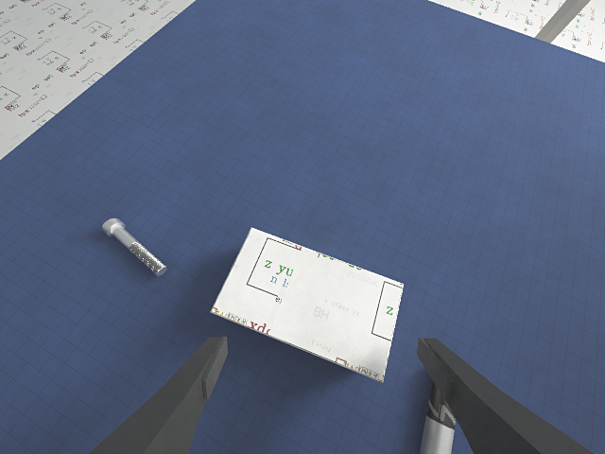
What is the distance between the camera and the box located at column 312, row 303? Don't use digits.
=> Five inches
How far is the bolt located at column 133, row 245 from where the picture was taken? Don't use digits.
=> Seven inches
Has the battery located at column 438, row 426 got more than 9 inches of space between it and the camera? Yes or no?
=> No
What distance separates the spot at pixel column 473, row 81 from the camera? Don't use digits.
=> Ten inches
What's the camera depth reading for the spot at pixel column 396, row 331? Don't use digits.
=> Seven inches
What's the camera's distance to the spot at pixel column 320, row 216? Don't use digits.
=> Eight inches
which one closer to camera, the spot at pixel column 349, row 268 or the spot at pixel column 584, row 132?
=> The spot at pixel column 349, row 268
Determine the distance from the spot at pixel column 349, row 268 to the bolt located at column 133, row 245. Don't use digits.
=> Six inches
